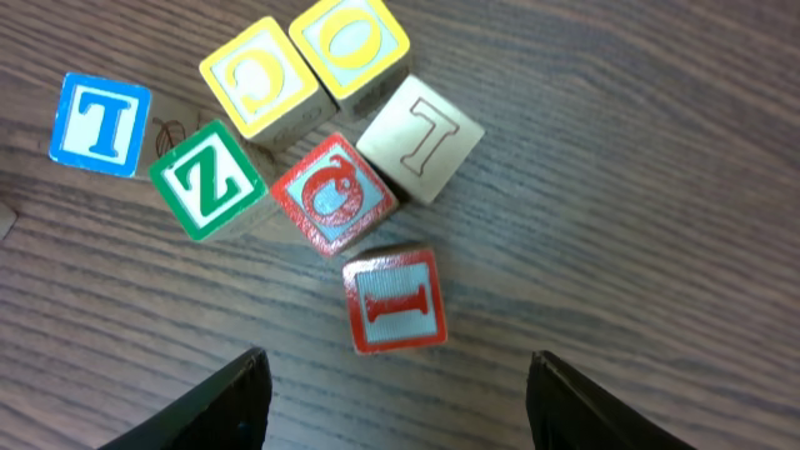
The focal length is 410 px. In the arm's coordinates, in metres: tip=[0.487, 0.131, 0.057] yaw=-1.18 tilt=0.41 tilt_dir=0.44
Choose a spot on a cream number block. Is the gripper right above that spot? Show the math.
Cream number block: pixel (420, 138)
Spot straight below the gripper: (398, 333)
Offset right in the image ≈ 0.006 m
Offset up in the image ≈ 0.060 m
Image right, in the arm's axes = (cos(yaw), sin(yaw)) = (cos(-1.18), sin(-1.18)) = (0.381, -0.925)
Image up, in the arm's axes = (-sin(yaw), cos(yaw)) = (0.925, 0.381)
Move = offset right × image right + offset up × image up = 0.006 × (0.381, -0.925) + 0.060 × (0.925, 0.381) = (0.058, 0.017) m
Goal = tip + move = (0.487, 0.131) + (0.058, 0.017) = (0.545, 0.148) m
Distance to move = √(0.058² + 0.017²) = 0.060 m
Lined up (within 0.02 m)? 0.060 ≥ 0.02, so no
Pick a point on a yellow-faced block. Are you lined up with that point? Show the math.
Yellow-faced block: pixel (348, 35)
Spot straight below the gripper: (398, 333)
Offset right in the image ≈ -0.016 m
Offset up in the image ≈ 0.093 m
Image right, in the arm's axes = (cos(yaw), sin(yaw)) = (cos(-1.18), sin(-1.18)) = (0.381, -0.925)
Image up, in the arm's axes = (-sin(yaw), cos(yaw)) = (0.925, 0.381)
Move = offset right × image right + offset up × image up = -0.016 × (0.381, -0.925) + 0.093 × (0.925, 0.381) = (0.080, 0.050) m
Goal = tip + move = (0.487, 0.131) + (0.080, 0.050) = (0.567, 0.181) m
Distance to move = √(0.080² + 0.050²) = 0.094 m
Lined up (within 0.02 m)? 0.094 ≥ 0.02, so no
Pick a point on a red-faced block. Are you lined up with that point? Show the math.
Red-faced block: pixel (334, 198)
Spot straight below the gripper: (398, 333)
Offset right in the image ≈ -0.021 m
Offset up in the image ≈ 0.042 m
Image right, in the arm's axes = (cos(yaw), sin(yaw)) = (cos(-1.18), sin(-1.18)) = (0.381, -0.925)
Image up, in the arm's axes = (-sin(yaw), cos(yaw)) = (0.925, 0.381)
Move = offset right × image right + offset up × image up = -0.021 × (0.381, -0.925) + 0.042 × (0.925, 0.381) = (0.031, 0.035) m
Goal = tip + move = (0.487, 0.131) + (0.031, 0.035) = (0.518, 0.166) m
Distance to move = √(0.031² + 0.035²) = 0.047 m
Lined up (within 0.02 m)? 0.047 ≥ 0.02, so no
